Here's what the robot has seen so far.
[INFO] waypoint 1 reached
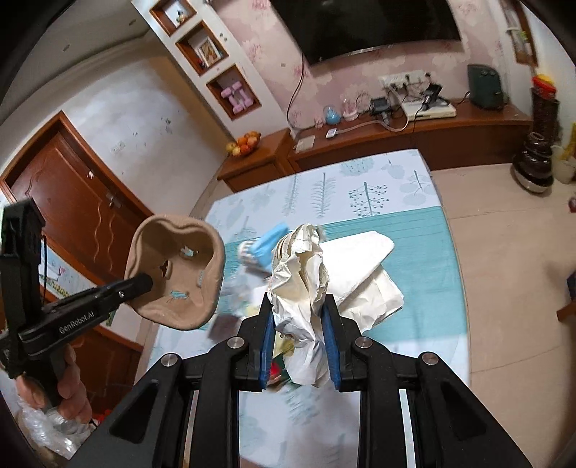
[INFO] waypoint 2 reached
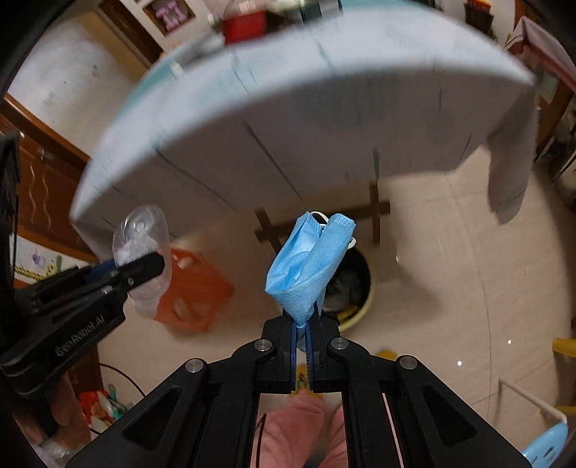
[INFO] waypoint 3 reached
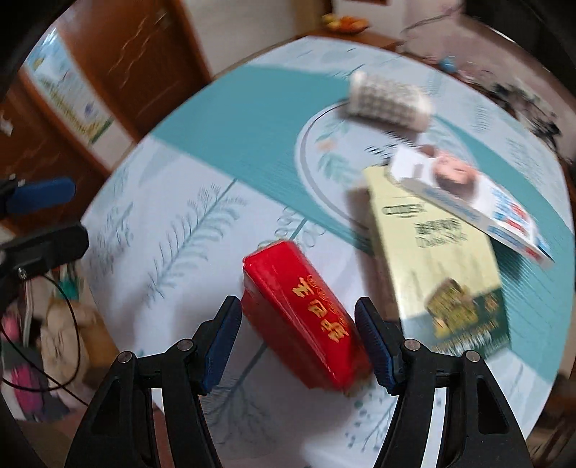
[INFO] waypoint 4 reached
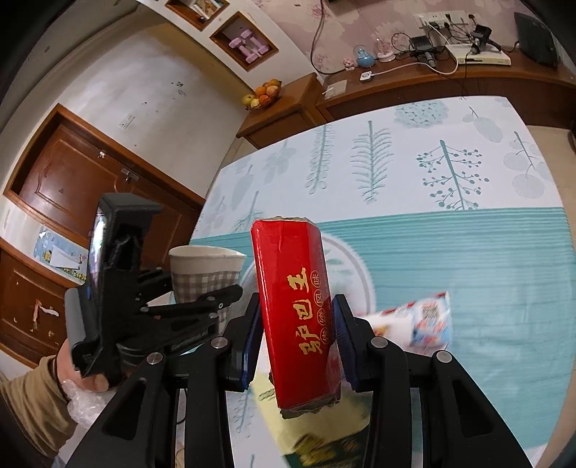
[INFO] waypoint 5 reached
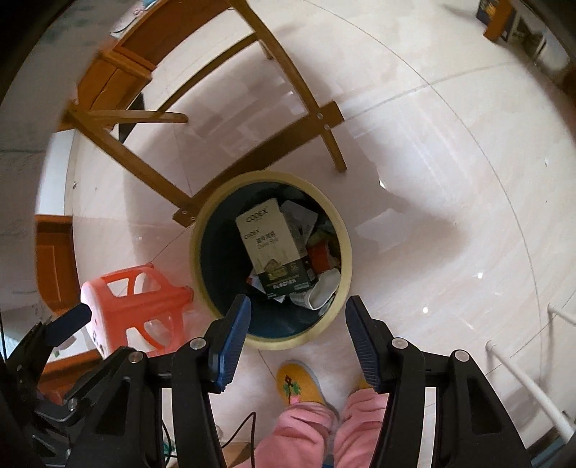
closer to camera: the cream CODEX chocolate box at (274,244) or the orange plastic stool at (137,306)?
the cream CODEX chocolate box
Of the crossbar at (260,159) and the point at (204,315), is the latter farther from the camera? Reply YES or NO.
YES
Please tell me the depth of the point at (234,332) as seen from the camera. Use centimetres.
9.2 centimeters
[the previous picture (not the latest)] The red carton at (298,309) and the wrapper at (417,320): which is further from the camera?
the wrapper
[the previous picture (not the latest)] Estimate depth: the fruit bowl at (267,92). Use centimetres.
108.4 centimeters
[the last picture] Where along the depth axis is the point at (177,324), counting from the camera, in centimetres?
59.6 centimeters
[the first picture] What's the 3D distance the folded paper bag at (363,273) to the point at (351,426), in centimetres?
21.4 centimeters
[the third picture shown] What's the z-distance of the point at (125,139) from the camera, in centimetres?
126.2 centimeters
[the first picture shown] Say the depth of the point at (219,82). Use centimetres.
130.3 centimeters
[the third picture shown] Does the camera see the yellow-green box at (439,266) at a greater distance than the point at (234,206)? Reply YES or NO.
NO
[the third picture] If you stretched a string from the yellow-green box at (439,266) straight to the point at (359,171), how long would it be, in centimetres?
11.7 centimeters
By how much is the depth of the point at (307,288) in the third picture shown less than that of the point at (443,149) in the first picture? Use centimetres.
97.4 centimeters
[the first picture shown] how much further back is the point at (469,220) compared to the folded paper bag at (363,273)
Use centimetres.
81.7 centimeters
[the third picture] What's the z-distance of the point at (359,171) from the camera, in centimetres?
19.7 centimeters
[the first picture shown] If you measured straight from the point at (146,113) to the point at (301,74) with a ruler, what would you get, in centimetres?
193.9 centimeters
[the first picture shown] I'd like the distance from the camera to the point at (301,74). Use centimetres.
127.7 centimeters
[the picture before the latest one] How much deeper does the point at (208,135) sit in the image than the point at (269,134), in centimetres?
100.5 centimeters
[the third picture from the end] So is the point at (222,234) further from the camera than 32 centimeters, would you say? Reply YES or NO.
NO
